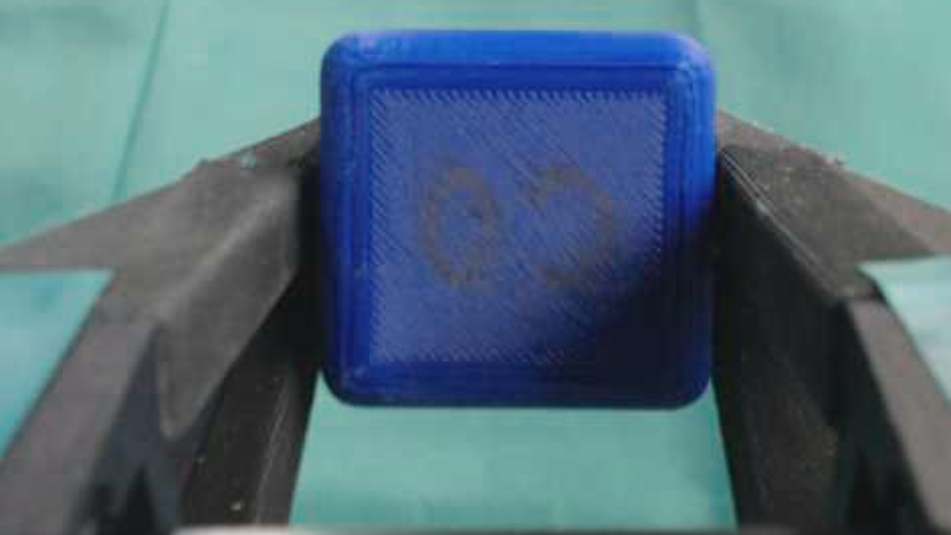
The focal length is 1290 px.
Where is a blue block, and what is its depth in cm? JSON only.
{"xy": [517, 178], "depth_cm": 13.8}
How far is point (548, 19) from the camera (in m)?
0.566
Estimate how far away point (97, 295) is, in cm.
9.7
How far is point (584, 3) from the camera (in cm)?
57.2
